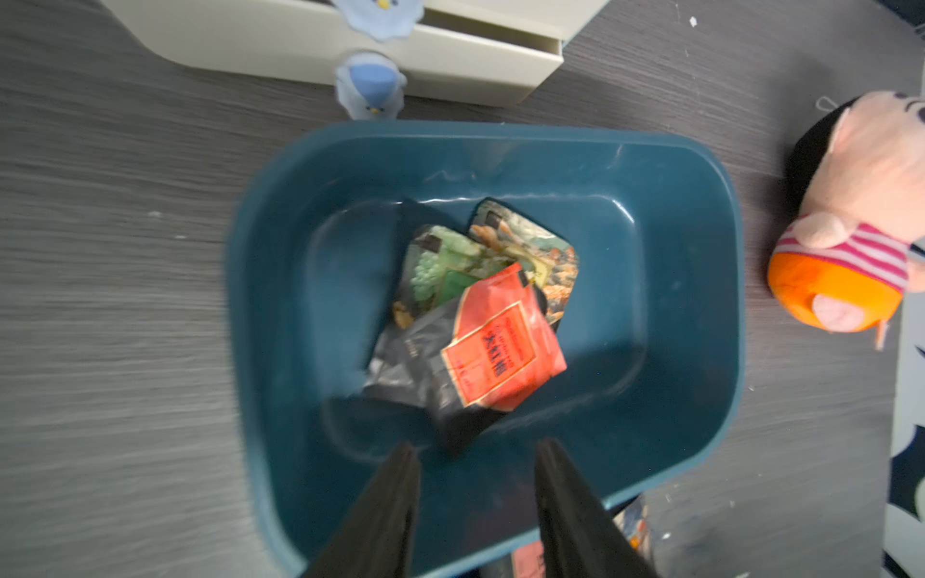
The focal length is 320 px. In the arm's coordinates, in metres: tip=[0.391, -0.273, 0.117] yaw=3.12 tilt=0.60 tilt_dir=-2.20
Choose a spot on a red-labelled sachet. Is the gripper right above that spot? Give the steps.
Red-labelled sachet: pixel (500, 345)
Going straight down, the gripper lands at: (418, 393)
Error right in the picture ~ 0.037 m
Error up in the picture ~ 0.021 m
Picture right, in the arm's axes = (cos(yaw), sin(yaw)) = (cos(3.12), sin(3.12)) = (-1.000, 0.022)
Picture up, in the arm's axes = (-sin(yaw), cos(yaw)) = (-0.022, -1.000)
Move = error right * picture right + error up * picture up = 0.037 * (-1.000, 0.022) + 0.021 * (-0.022, -1.000) = (-0.037, -0.020) m
Target = tip + move = (0.391, -0.273) + (-0.037, -0.020) = (0.354, -0.293) m
Length of the move = sqrt((-0.037)**2 + (-0.020)**2) = 0.042 m
Lined up (within 0.02 m)? 0.042 >= 0.02, so no
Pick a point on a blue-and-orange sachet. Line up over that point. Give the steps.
Blue-and-orange sachet: pixel (545, 250)
Going straight down, the gripper lands at: (418, 393)
Error right in the picture ~ 0.082 m
Error up in the picture ~ 0.069 m
Picture right, in the arm's axes = (cos(yaw), sin(yaw)) = (cos(3.12), sin(3.12)) = (-1.000, 0.022)
Picture up, in the arm's axes = (-sin(yaw), cos(yaw)) = (-0.022, -1.000)
Move = error right * picture right + error up * picture up = 0.082 * (-1.000, 0.022) + 0.069 * (-0.022, -1.000) = (-0.084, -0.067) m
Target = tip + move = (0.391, -0.273) + (-0.084, -0.067) = (0.307, -0.340) m
Length of the move = sqrt((-0.084)**2 + (-0.067)**2) = 0.107 m
Lined up already (within 0.02 m)? 0.107 >= 0.02, so no
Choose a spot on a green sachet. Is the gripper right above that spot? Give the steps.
Green sachet: pixel (440, 265)
Going straight down, the gripper lands at: (418, 393)
Error right in the picture ~ 0.012 m
Error up in the picture ~ 0.058 m
Picture right, in the arm's axes = (cos(yaw), sin(yaw)) = (cos(3.12), sin(3.12)) = (-1.000, 0.022)
Picture up, in the arm's axes = (-sin(yaw), cos(yaw)) = (-0.022, -1.000)
Move = error right * picture right + error up * picture up = 0.012 * (-1.000, 0.022) + 0.058 * (-0.022, -1.000) = (-0.013, -0.058) m
Target = tip + move = (0.391, -0.273) + (-0.013, -0.058) = (0.378, -0.331) m
Length of the move = sqrt((-0.013)**2 + (-0.058)**2) = 0.059 m
Lined up (within 0.02 m)? 0.059 >= 0.02, so no
